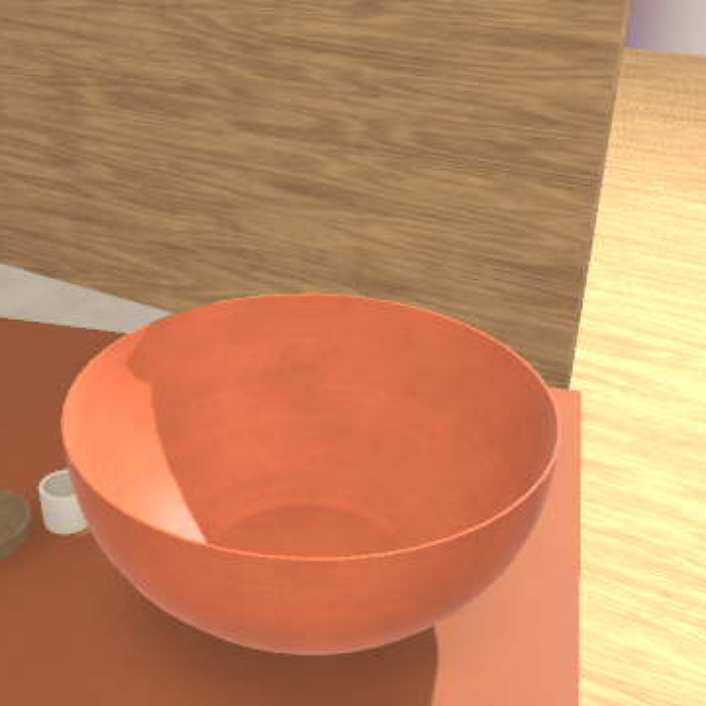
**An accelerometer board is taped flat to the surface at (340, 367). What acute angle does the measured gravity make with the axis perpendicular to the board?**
About 70°.

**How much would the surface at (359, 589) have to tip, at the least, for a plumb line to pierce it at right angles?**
About 85°.

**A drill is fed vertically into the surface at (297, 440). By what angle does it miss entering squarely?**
About 43°.

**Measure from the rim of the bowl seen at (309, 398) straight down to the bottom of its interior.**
About 111 millimetres.

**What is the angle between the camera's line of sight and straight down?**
About 61°.

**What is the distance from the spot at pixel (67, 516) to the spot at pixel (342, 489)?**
About 165 millimetres.

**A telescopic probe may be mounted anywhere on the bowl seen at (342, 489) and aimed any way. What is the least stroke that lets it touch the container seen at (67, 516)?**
About 38 millimetres.

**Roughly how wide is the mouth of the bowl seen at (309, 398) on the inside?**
About 246 millimetres.

